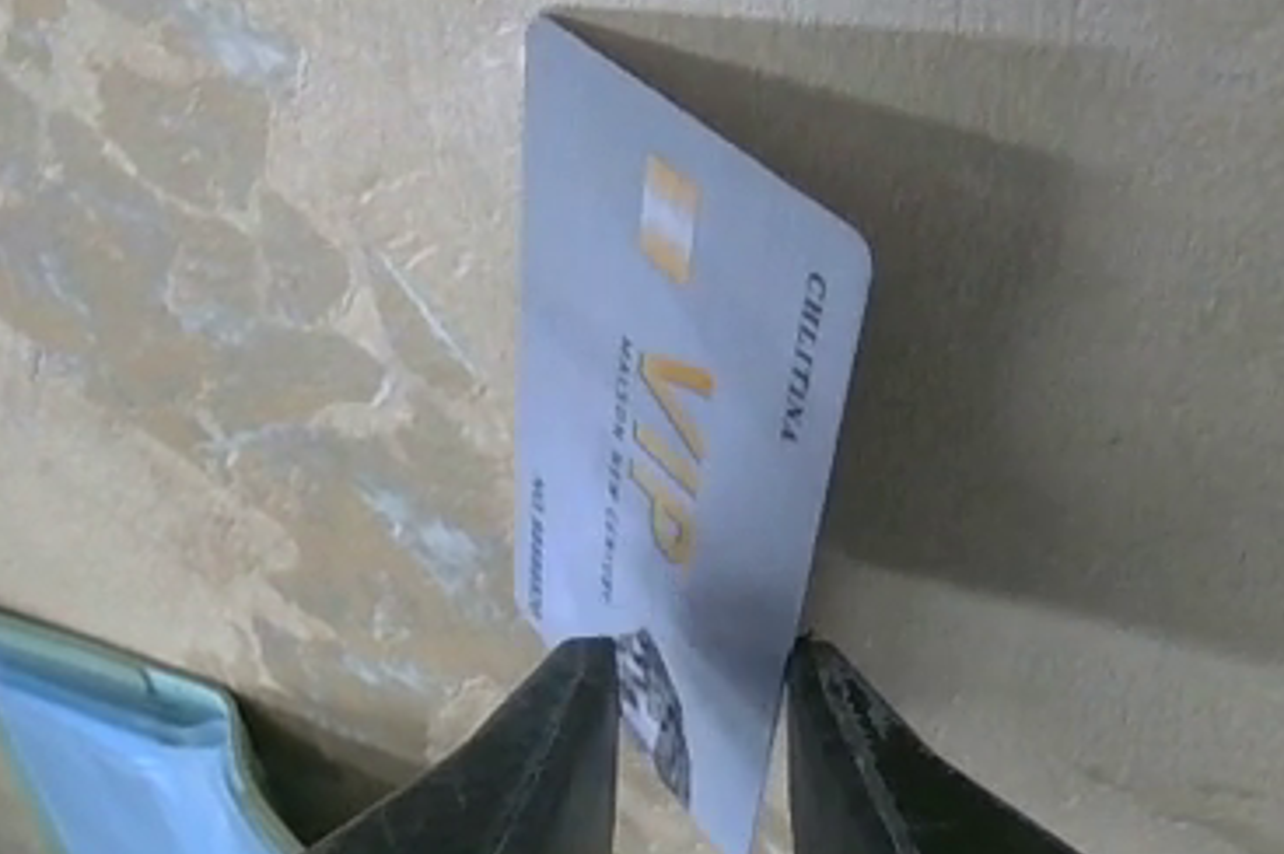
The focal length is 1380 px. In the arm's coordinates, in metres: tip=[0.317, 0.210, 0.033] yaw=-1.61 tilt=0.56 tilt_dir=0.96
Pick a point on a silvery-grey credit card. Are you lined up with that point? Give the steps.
Silvery-grey credit card: pixel (683, 481)
Spot straight below the gripper: (724, 633)
Gap right in the picture ≈ -0.006 m
Gap up in the picture ≈ 0.018 m
Picture right, in the arm's axes = (cos(yaw), sin(yaw)) = (cos(-1.61), sin(-1.61)) = (-0.039, -0.999)
Picture up, in the arm's axes = (-sin(yaw), cos(yaw)) = (0.999, -0.039)
Move = gap right × picture right + gap up × picture up = -0.006 × (-0.039, -0.999) + 0.018 × (0.999, -0.039) = (0.018, 0.005) m
Goal = tip + move = (0.317, 0.210) + (0.018, 0.005) = (0.335, 0.215) m
Distance to move = √(0.018² + 0.005²) = 0.019 m
Lined up (within 0.02 m)? 0.019 < 0.02, so yes
